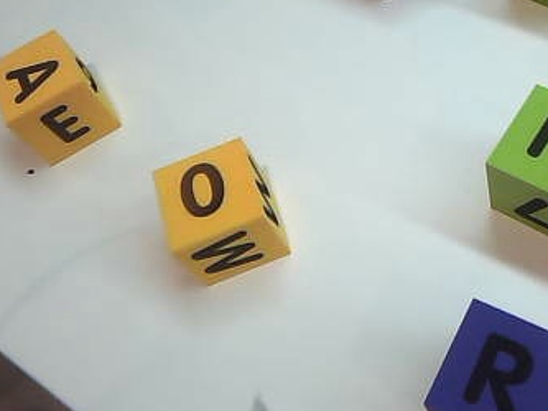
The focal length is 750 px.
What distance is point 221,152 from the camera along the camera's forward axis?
394mm

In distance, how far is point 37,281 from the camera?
454 millimetres

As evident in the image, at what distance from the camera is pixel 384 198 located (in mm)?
411

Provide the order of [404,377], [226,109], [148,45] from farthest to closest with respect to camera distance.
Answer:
[148,45] > [226,109] > [404,377]

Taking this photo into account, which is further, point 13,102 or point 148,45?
point 148,45

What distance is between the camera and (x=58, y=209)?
0.473 metres

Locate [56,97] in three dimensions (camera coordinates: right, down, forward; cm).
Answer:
(-12.5, -6.3, 44.7)

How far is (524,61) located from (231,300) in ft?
0.710

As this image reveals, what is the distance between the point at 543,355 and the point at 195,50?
11.98 inches

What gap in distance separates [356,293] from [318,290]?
0.021 meters

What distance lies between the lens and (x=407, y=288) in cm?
38.6

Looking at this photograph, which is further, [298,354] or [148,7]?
[148,7]

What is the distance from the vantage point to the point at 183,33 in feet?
1.667

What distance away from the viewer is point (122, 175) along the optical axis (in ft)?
1.544

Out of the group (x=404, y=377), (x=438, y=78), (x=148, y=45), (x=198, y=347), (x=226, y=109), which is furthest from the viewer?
(x=148, y=45)

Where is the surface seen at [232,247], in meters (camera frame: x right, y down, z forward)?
(-0.021, 0.021, 0.390)

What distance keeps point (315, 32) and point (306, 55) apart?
1.8 cm

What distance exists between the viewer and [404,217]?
0.403 m

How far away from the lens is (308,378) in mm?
381

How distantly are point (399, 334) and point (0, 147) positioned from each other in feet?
0.963

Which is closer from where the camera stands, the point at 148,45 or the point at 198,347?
the point at 198,347

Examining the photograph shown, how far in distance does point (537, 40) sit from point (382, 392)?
223 mm

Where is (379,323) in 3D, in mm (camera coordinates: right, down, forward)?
(54, 60, 382)
